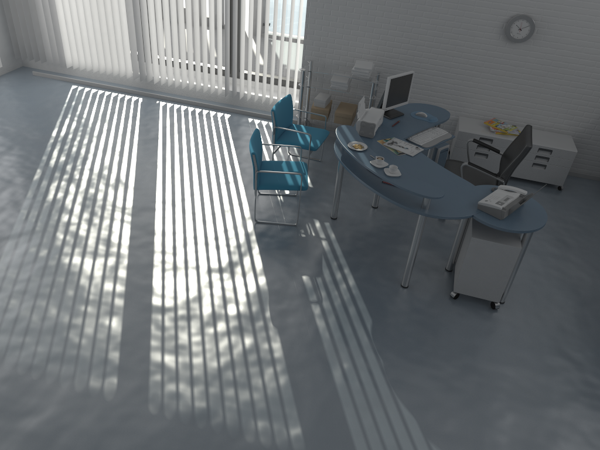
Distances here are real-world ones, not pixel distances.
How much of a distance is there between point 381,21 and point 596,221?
10.1ft

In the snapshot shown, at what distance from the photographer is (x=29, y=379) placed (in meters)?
3.20

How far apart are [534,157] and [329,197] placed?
231 centimetres

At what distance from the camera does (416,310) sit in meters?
3.98

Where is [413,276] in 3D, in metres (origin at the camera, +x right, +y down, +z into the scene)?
(0.94, 0.43, 4.30)

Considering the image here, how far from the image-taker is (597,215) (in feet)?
17.6

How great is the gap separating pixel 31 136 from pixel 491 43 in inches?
201

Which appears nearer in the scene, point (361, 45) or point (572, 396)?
point (572, 396)

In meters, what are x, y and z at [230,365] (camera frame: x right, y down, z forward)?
(-0.45, 0.92, 3.40)

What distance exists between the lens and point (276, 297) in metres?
3.97

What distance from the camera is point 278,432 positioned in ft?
9.96

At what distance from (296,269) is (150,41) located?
451cm

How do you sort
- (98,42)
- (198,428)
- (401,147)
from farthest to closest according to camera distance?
(98,42)
(401,147)
(198,428)

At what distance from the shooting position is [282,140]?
17.4ft

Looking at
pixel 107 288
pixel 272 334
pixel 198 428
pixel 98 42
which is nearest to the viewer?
pixel 198 428

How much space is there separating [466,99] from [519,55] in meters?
0.69

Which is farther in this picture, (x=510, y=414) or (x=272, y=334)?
(x=272, y=334)

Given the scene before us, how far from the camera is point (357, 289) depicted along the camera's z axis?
412 cm

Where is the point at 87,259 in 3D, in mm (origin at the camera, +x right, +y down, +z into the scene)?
(-1695, 278, 4146)

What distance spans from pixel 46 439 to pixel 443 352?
255 cm

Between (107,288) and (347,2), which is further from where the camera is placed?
(347,2)

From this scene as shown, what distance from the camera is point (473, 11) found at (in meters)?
5.41

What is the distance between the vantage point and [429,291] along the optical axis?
164 inches
